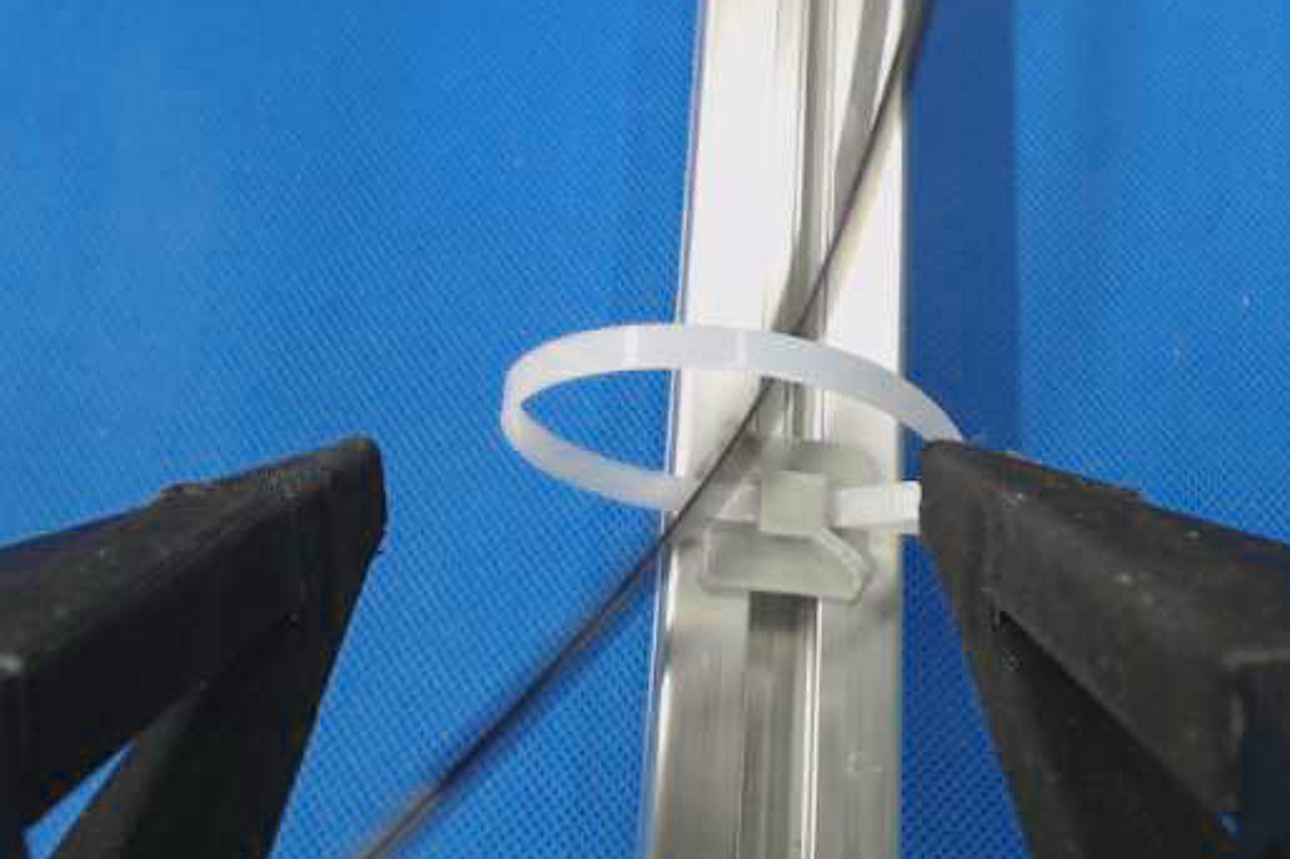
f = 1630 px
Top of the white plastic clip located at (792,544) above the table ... 34 mm.
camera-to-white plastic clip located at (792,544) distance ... 193 mm.
